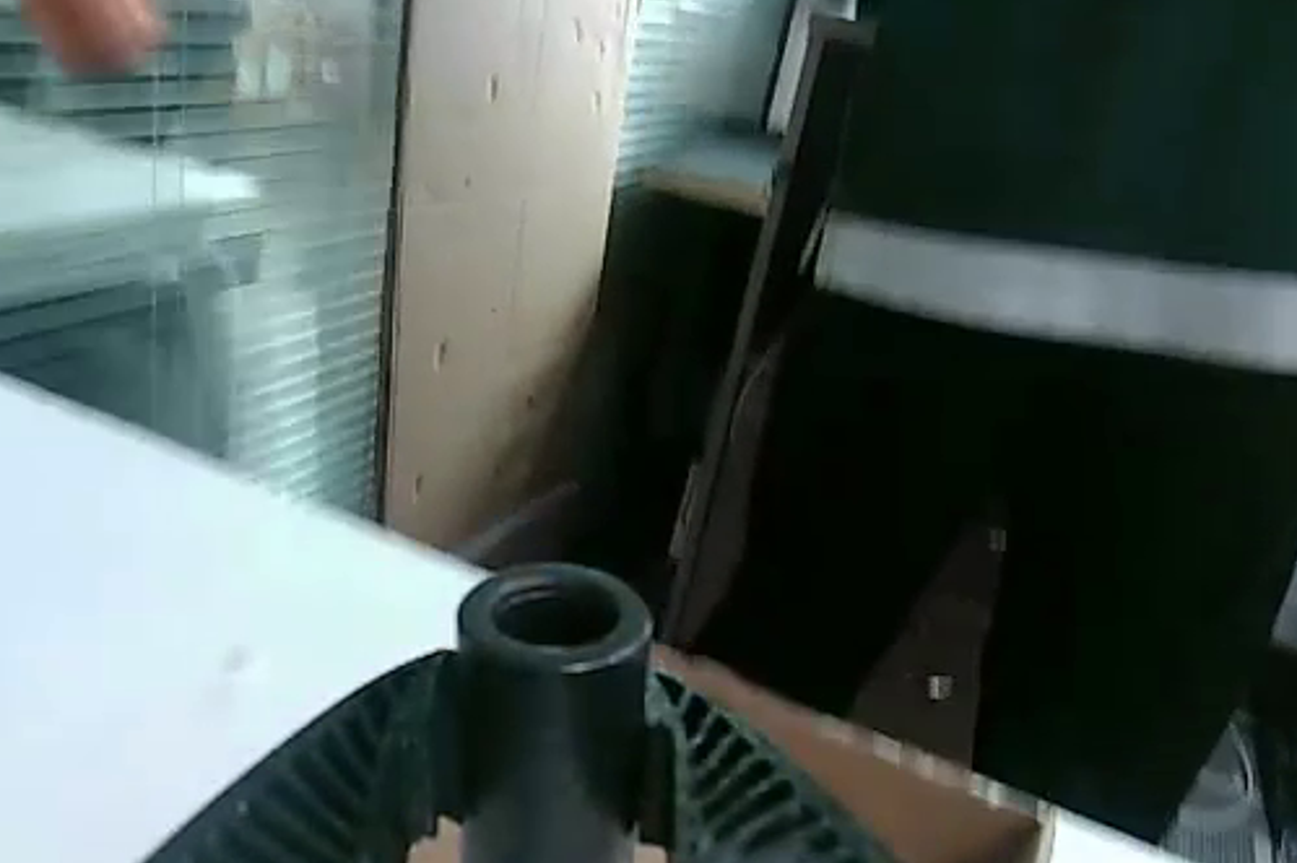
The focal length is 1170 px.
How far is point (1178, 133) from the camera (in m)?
0.680
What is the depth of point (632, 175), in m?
1.439
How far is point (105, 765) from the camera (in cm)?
37.5
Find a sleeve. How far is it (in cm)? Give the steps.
Location: (552, 768)
Opposite edges: (464, 751), (648, 760)
Size in pixels = √((648 − 464)² + (760 − 751)²) = 184 px
True size ≈ 2.0 cm
Distance = focal length × true size ÷ size in pixels = 1170 × 2.0 ÷ 184 = 12.7 cm
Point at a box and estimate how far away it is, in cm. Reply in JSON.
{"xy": [952, 846], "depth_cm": 36.6}
